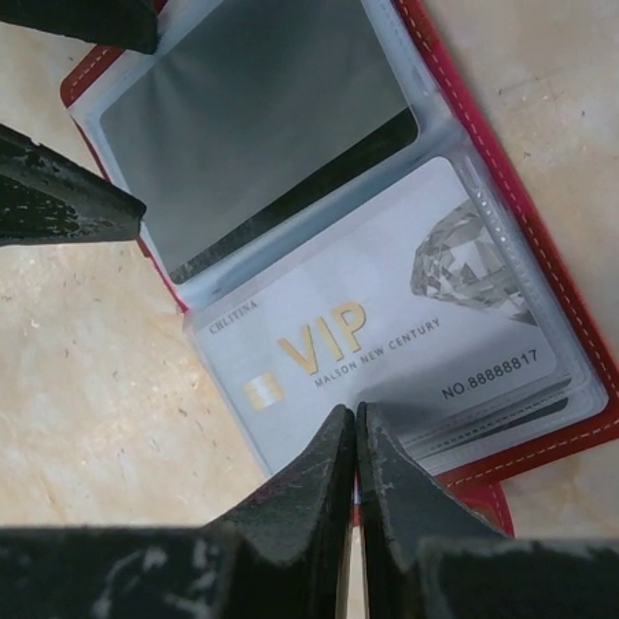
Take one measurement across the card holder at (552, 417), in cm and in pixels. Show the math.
Actual size ≈ 9.7 cm
Opposite edges: (189, 331), (507, 160)
Size in pixels = √((507 - 189)² + (331 - 160)²) = 361 px
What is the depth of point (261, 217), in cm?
15.3
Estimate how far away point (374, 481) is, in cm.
9.5
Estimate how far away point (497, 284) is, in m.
0.129
